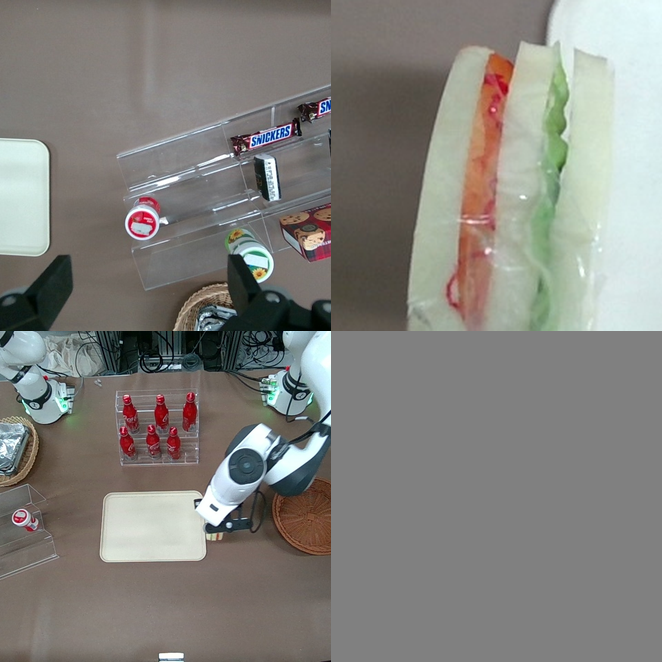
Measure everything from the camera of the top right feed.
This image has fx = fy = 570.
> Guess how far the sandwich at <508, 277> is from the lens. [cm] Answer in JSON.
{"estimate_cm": 11.6}
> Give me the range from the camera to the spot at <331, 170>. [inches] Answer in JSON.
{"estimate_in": 13.8}
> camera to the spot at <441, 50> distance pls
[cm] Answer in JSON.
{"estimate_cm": 32.8}
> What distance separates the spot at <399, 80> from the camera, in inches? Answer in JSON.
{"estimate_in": 13.2}
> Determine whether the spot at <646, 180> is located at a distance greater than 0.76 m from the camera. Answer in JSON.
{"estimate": false}
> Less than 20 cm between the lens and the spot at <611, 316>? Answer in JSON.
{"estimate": false}
